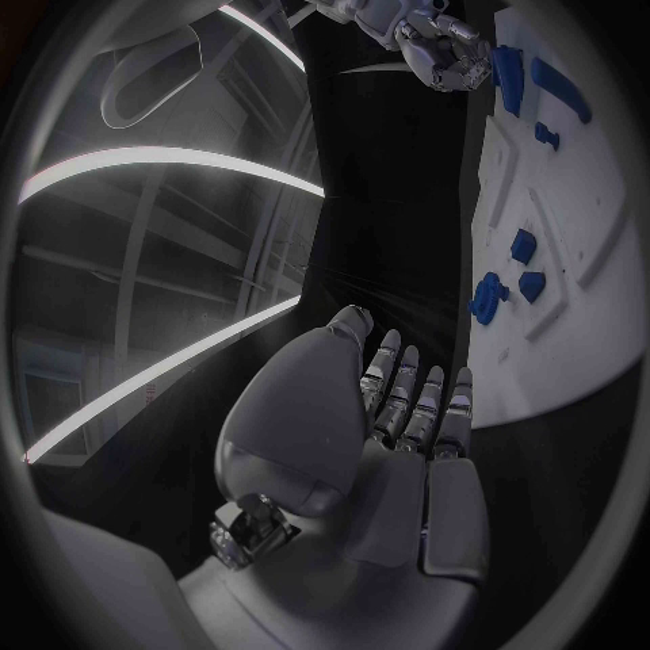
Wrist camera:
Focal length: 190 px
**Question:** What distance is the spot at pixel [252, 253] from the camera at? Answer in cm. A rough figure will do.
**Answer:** 209 centimeters

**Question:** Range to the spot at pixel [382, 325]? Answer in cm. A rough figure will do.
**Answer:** 110 centimeters

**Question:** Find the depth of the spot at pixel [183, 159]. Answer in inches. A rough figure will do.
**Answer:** 33 inches

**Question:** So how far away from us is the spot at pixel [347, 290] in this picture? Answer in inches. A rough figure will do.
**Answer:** 51 inches

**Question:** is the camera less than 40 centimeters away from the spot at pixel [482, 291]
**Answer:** yes

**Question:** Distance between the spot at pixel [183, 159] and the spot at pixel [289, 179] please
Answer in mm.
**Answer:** 1059 millimeters

